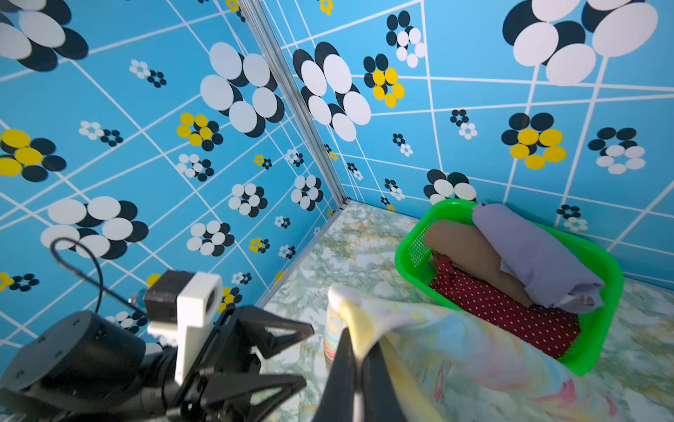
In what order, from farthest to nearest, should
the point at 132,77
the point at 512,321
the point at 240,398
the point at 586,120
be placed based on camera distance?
the point at 132,77, the point at 512,321, the point at 586,120, the point at 240,398

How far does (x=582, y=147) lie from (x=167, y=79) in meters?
0.841

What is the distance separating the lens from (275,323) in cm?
25.8

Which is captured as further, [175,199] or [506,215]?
[175,199]

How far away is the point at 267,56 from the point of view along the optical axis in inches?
26.69

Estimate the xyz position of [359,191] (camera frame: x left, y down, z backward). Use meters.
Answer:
(-0.038, -0.054, -0.890)

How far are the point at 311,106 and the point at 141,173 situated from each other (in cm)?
46.6

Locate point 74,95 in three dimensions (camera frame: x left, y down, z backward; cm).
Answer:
(51.3, -19.2, -43.7)

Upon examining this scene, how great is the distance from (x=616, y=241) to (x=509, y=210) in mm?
196

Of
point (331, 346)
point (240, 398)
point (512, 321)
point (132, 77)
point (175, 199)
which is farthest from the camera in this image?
point (175, 199)

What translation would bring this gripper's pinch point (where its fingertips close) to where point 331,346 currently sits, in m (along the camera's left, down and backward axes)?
(0.010, 0.019, -0.030)

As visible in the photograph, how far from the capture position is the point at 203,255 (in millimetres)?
667

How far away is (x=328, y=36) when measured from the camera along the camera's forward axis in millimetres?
550

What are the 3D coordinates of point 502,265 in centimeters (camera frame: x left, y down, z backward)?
(-30.8, 11.1, -47.8)

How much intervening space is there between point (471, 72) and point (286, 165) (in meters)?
0.590

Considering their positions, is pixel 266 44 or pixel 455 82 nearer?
pixel 455 82

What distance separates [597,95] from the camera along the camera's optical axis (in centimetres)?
35.1

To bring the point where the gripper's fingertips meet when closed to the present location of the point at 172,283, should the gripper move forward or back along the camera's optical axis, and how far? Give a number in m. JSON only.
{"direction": "forward", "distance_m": 0.099}

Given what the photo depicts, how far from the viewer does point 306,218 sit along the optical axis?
928mm

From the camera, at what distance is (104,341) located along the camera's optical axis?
211 millimetres

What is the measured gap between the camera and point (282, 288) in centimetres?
78.1

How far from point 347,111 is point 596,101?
1.639ft

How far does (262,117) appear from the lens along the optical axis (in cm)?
71.4

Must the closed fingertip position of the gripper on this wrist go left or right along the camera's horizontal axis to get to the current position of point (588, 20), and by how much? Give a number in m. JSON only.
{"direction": "right", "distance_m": 0.315}

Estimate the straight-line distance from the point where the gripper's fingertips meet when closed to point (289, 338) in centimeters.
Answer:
20.9

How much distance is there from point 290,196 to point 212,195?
0.861ft

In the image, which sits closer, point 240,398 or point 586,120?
point 240,398
